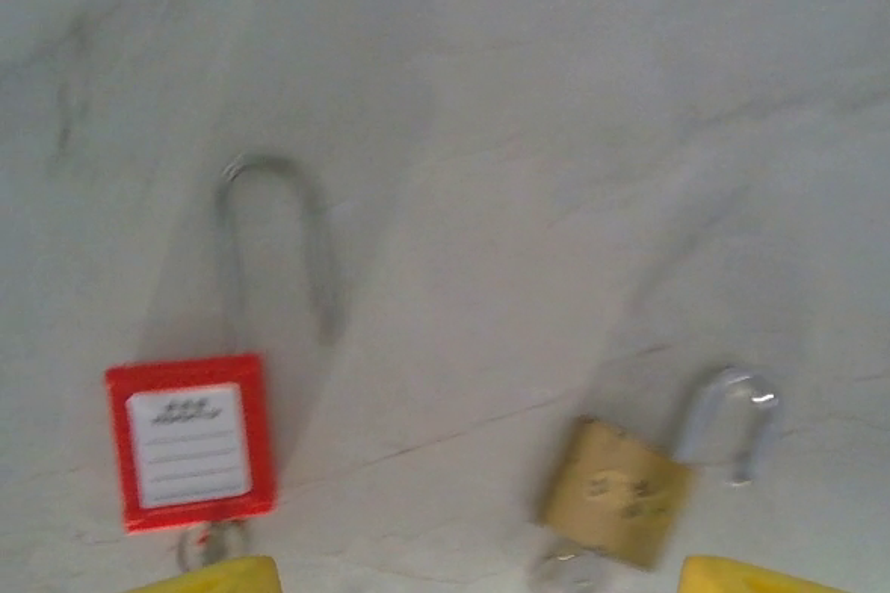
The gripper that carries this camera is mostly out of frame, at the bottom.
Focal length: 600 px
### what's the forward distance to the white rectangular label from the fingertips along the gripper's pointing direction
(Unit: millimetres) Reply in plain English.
Depth-wise, along the approach, the white rectangular label lies in front of the fingers by 66 mm.

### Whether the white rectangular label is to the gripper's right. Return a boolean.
false

